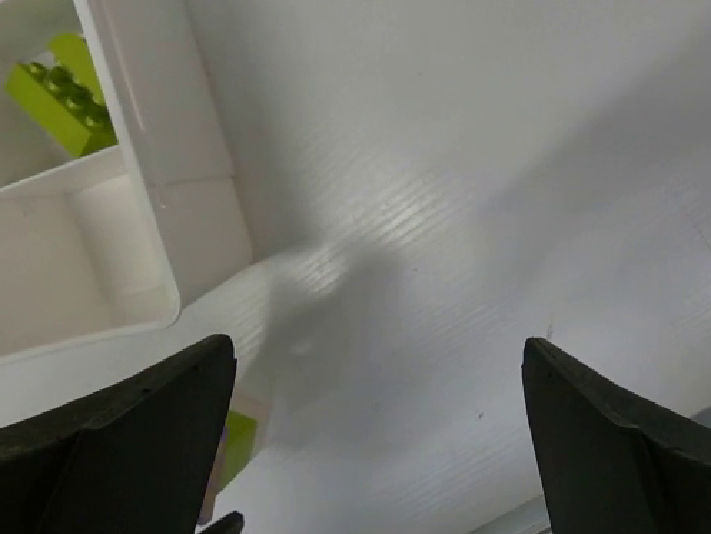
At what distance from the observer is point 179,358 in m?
0.128

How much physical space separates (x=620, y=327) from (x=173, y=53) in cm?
28.0

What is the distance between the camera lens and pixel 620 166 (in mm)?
275

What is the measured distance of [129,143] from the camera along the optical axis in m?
0.256

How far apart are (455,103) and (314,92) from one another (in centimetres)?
8.1

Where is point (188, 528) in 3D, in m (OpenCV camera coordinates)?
(-0.036, 0.056, 0.121)

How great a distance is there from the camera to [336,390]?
35.0 centimetres

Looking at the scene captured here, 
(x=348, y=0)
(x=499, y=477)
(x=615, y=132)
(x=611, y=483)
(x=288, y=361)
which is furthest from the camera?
(x=288, y=361)

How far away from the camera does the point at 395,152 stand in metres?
0.311

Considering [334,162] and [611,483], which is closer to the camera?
[611,483]

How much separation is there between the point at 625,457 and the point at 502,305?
23.4cm

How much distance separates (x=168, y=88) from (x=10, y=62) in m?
0.142

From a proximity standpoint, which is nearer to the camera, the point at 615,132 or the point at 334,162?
the point at 615,132

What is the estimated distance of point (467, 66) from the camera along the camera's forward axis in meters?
0.290

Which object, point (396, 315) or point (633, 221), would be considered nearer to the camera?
point (633, 221)

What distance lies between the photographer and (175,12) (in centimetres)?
31.8

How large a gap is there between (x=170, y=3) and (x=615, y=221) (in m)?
0.266

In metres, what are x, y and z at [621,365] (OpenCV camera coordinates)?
(0.144, 0.053, 0.292)

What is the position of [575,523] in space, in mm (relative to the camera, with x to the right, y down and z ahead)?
(41, 48, 100)

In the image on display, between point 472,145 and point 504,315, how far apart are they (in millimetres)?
95

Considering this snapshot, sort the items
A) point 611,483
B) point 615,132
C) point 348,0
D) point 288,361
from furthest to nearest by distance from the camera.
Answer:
point 288,361, point 348,0, point 615,132, point 611,483

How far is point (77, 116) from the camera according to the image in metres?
0.333

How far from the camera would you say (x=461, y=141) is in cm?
29.8
